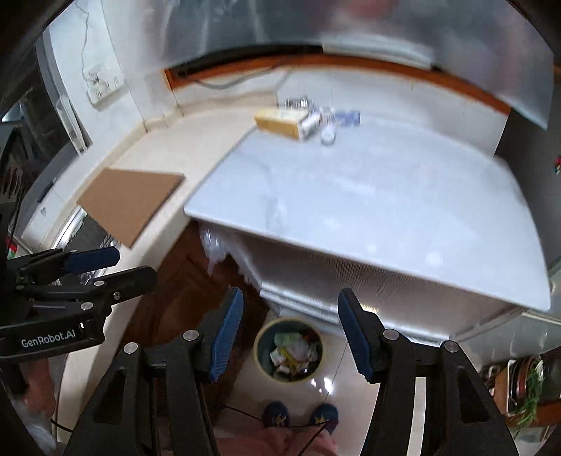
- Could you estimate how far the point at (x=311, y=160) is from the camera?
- ~38.4 centimeters
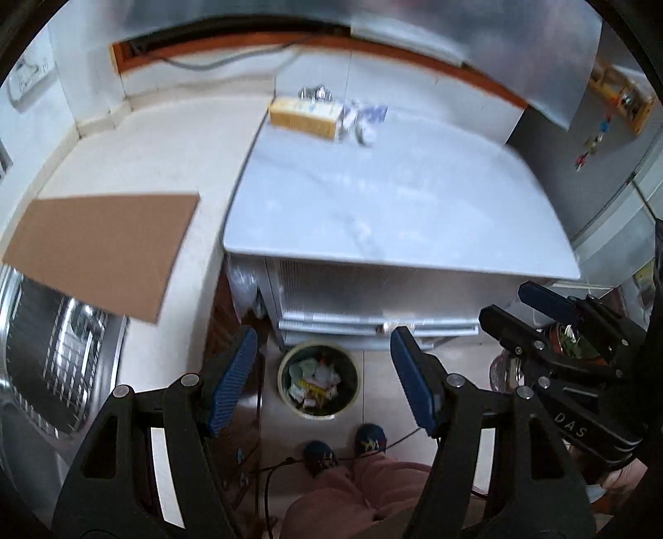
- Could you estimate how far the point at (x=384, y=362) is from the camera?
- ~100.1 centimeters
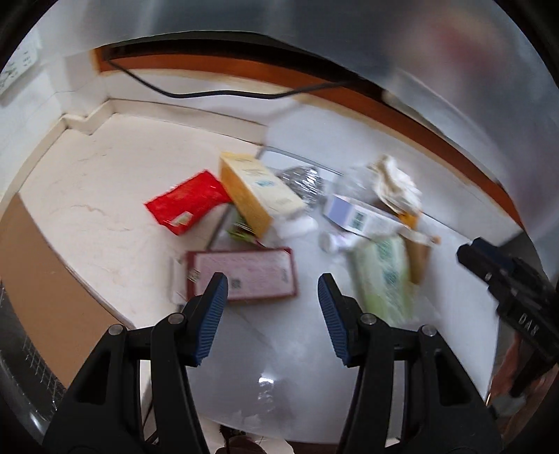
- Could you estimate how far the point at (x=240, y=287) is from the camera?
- ~23.0 centimeters
